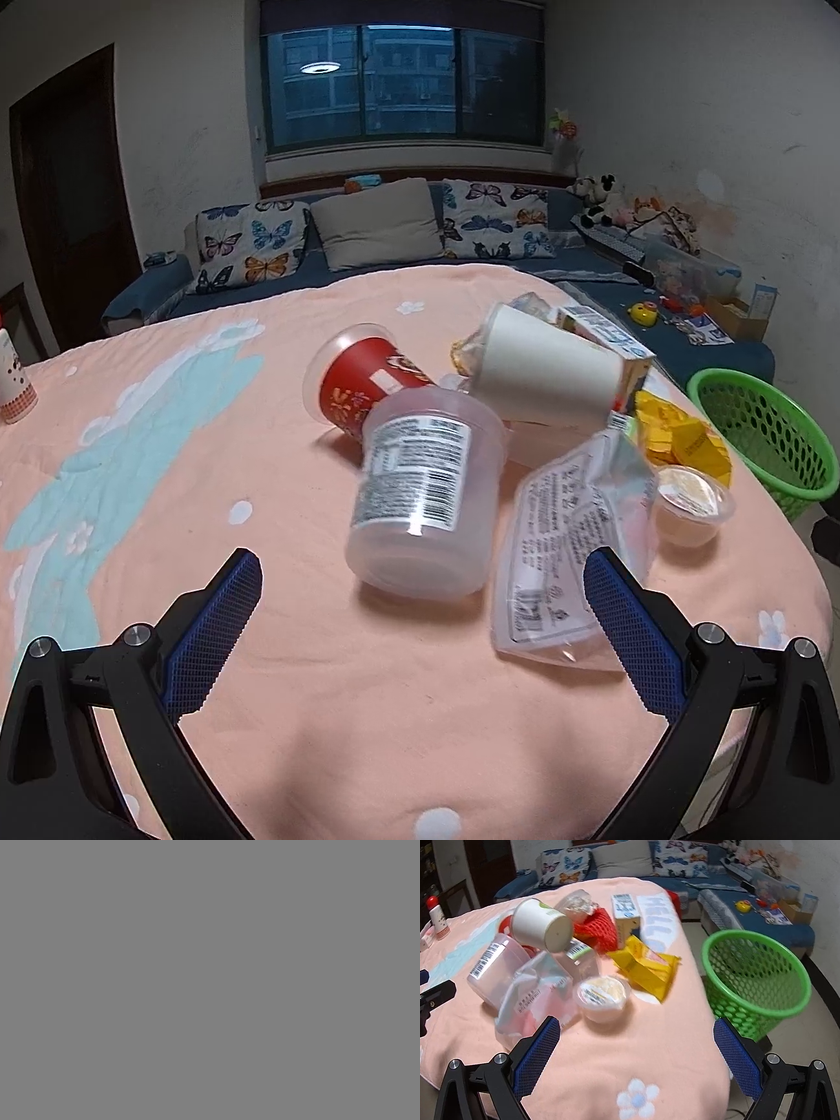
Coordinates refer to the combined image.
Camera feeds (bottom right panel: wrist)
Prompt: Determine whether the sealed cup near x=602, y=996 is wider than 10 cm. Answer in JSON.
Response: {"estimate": false}

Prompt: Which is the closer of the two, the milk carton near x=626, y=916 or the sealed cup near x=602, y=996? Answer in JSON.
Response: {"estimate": "sealed cup"}

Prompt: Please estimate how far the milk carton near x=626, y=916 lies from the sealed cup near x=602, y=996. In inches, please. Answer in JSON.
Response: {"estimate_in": 5.6}

